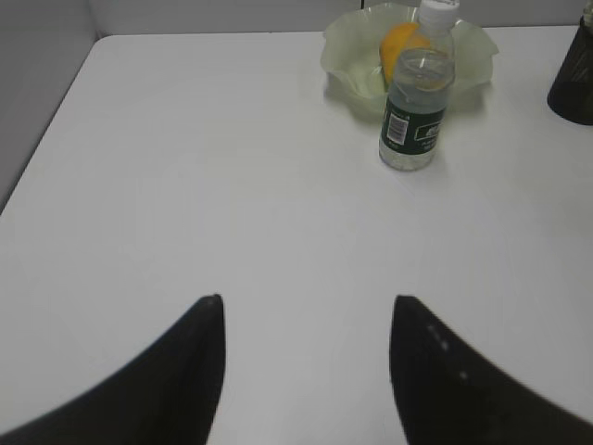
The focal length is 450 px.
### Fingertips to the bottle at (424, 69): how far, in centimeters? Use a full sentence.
The bottle at (424, 69) sits 34.4 centimeters from the gripper's fingertips.

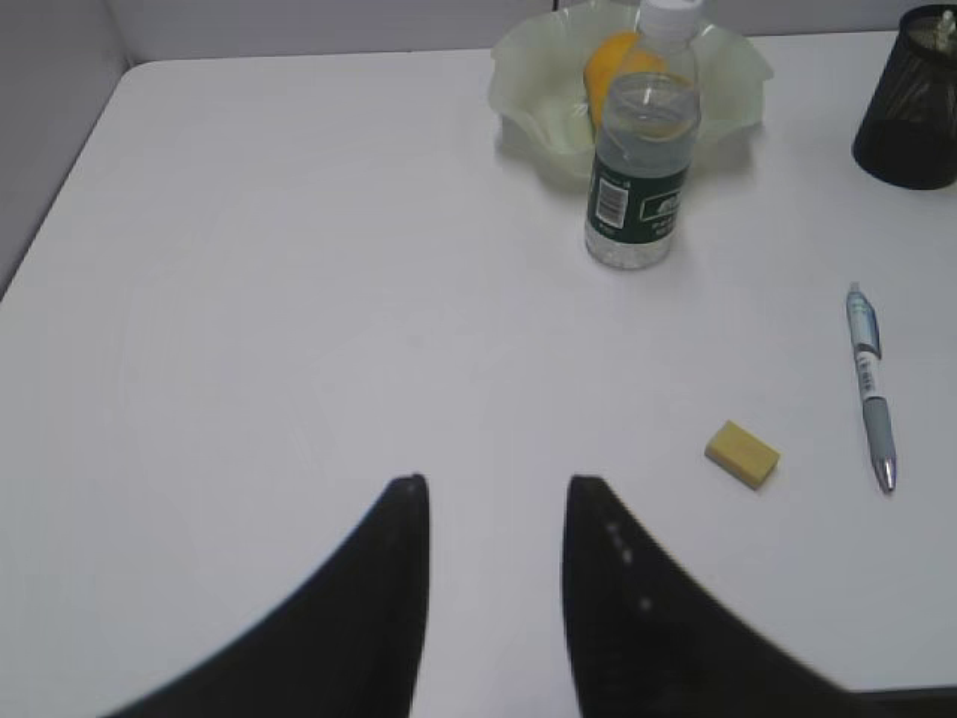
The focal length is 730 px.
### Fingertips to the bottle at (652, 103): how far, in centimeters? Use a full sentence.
The bottle at (652, 103) sits 34.7 centimeters from the gripper's fingertips.

